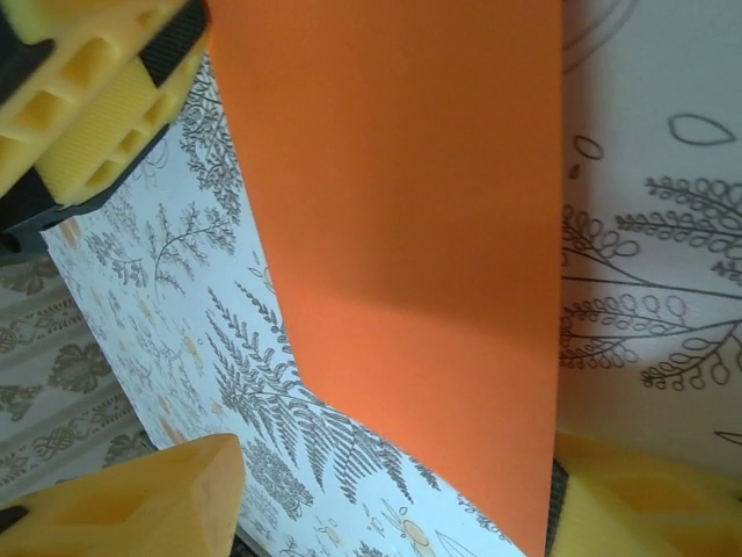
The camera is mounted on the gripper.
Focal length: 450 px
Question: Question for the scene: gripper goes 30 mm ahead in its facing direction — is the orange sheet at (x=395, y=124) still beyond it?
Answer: no

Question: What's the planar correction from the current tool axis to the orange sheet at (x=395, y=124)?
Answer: right 3 mm and up 62 mm

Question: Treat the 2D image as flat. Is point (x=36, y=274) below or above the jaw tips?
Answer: above

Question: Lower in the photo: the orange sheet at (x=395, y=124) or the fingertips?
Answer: the fingertips

